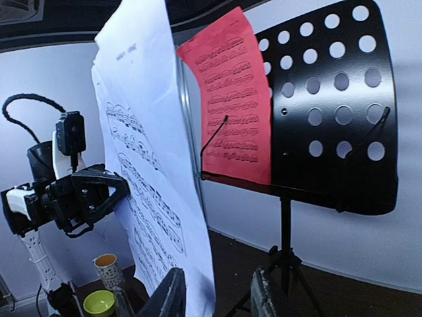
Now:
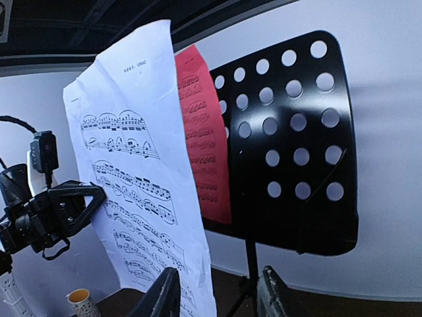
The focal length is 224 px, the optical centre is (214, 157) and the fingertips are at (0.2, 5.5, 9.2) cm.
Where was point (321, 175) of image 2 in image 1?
[362, 134]
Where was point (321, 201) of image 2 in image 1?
[362, 159]
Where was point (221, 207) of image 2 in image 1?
[261, 167]
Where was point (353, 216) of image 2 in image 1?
[393, 178]
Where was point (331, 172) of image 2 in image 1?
[372, 131]
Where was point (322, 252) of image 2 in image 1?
[362, 212]
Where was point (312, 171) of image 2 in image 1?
[353, 130]
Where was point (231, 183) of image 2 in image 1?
[273, 142]
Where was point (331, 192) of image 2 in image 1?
[372, 152]
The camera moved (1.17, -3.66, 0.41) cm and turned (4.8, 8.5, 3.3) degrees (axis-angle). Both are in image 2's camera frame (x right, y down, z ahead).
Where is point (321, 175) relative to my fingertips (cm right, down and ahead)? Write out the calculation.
Same point in image 1: (362, 134)
Lens distortion: too large to triangulate
Estimated depth ≈ 24.0 cm
Right of the camera ≈ 12.5 cm
Down from the camera ≈ 2.2 cm
Offset = (right, down, depth) - fingertips = (12.5, 2.2, 24.0) - (0.2, 5.5, 9.2) = (12.3, -3.3, 14.8) cm
Would the fingertips close on that exact spot? no
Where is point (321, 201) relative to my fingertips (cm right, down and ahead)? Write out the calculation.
Same point in image 1: (362, 159)
Lens distortion: too large to triangulate
Estimated depth ≈ 23.9 cm
Right of the camera ≈ 12.6 cm
Down from the camera ≈ 5.2 cm
Offset = (right, down, depth) - fingertips = (12.6, 5.2, 23.9) - (0.2, 5.5, 9.2) = (12.4, -0.3, 14.7) cm
Would the fingertips close on that exact spot? no
